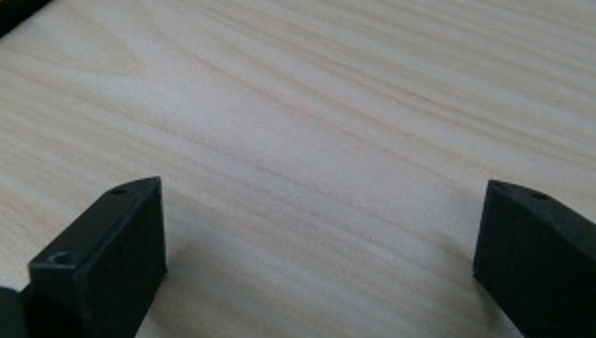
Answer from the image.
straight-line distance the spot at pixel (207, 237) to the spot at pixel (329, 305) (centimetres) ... 3.4
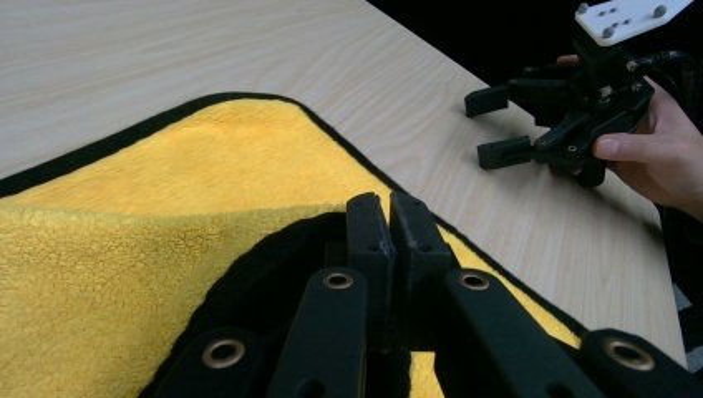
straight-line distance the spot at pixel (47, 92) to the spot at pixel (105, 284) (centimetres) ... 13.4
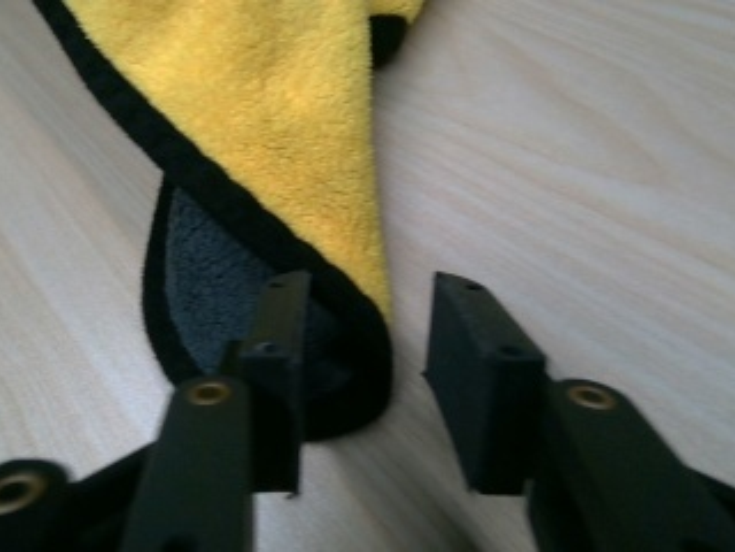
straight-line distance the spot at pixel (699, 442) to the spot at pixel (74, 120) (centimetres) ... 19.7
